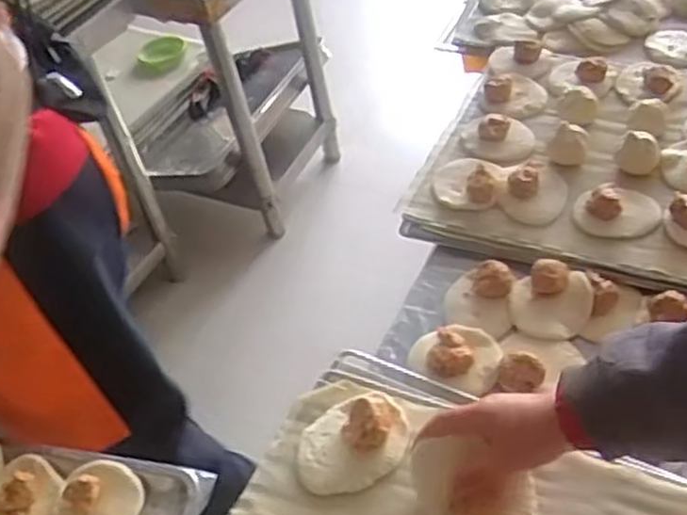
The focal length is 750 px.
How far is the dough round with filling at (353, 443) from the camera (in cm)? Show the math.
Endpoints: (298, 443), (410, 443)
Real size ≈ 10.0 cm
Size in the image = 410 - 298 = 112 px
Distance = focal length * real size / size in the image = 750 * 10.0 / 112 = 67.0 cm
